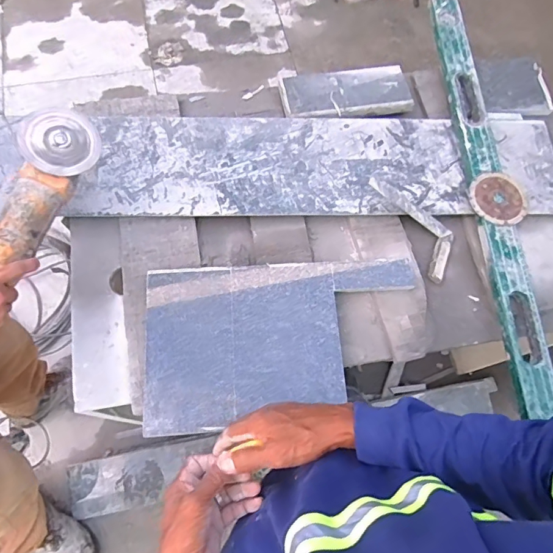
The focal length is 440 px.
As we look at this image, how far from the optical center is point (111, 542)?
4.076ft

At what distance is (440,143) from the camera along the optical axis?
834 millimetres

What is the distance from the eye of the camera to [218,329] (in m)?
0.682

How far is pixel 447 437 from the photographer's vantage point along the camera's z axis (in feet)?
1.436

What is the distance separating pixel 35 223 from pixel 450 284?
0.672 m

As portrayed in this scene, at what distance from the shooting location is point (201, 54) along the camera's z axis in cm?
187.1

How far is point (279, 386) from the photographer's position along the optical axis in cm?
65.5

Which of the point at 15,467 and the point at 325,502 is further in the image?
the point at 15,467

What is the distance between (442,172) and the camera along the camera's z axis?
2.648 ft

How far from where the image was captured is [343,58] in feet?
6.224

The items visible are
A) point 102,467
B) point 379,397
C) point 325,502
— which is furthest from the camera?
point 379,397

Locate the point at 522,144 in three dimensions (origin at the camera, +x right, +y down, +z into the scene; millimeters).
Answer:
(469, -251, 839)

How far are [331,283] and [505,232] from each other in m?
0.314

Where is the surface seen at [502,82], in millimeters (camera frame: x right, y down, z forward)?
(473, -407, 918)

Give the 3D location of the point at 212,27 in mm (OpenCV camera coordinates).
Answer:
(-283, -1105, 1945)

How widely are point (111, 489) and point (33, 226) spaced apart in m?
0.951

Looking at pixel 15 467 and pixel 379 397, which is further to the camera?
pixel 379 397

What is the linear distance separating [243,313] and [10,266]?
12.95 inches

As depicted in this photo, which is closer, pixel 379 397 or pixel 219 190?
pixel 219 190

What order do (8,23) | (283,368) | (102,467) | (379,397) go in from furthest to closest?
(8,23) > (379,397) > (102,467) > (283,368)

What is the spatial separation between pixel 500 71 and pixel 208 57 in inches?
51.45

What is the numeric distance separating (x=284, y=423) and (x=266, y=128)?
0.562m

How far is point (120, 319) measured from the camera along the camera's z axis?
0.724 metres
